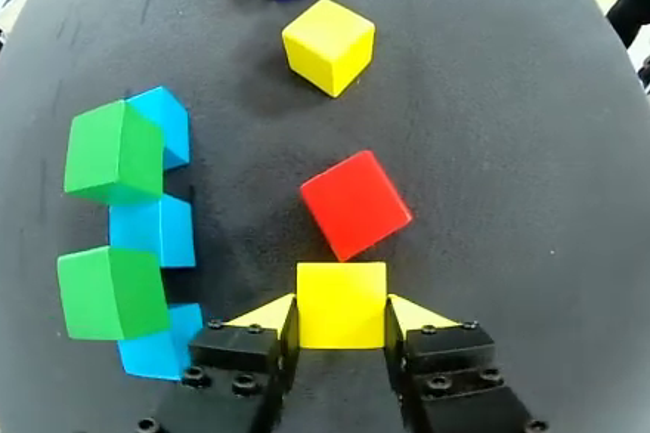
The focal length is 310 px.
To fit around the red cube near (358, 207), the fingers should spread 2.9 centimetres.
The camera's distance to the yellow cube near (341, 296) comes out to 10.0 centimetres.
